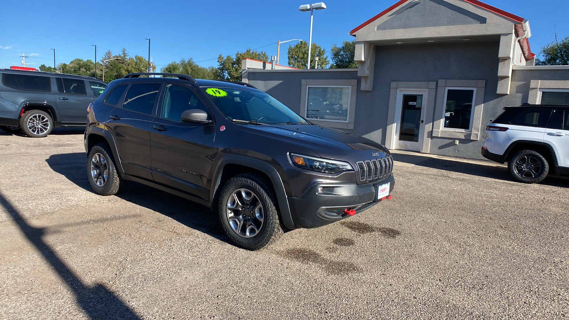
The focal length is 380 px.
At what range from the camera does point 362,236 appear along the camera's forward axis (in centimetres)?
447

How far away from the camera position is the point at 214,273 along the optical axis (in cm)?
339

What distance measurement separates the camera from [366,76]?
13.0m

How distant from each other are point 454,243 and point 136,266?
3417 mm

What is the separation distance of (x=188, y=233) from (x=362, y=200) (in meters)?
1.99

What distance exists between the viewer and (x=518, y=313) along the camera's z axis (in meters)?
2.90

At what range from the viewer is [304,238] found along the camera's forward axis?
432 centimetres

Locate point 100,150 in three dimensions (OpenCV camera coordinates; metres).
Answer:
(-2.65, -0.13, 5.49)

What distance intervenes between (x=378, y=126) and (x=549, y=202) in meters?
7.26

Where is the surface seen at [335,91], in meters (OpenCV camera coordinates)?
(1.92, -2.59, 14.32)

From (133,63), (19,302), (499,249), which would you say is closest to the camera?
(19,302)

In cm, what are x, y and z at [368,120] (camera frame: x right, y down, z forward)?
(300, -141, 1357)

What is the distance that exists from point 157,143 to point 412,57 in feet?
33.6

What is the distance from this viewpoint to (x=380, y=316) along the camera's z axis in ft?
9.18

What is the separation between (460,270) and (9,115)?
1224 centimetres

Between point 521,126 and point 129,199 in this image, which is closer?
point 129,199

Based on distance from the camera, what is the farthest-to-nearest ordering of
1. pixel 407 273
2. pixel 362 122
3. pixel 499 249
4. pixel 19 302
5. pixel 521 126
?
1. pixel 362 122
2. pixel 521 126
3. pixel 499 249
4. pixel 407 273
5. pixel 19 302

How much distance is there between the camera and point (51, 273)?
3.24 meters

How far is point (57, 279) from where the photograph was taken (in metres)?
3.14

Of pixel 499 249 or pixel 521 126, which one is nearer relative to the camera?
pixel 499 249

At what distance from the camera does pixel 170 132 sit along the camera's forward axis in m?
4.50

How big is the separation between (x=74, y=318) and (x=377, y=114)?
12.0 metres
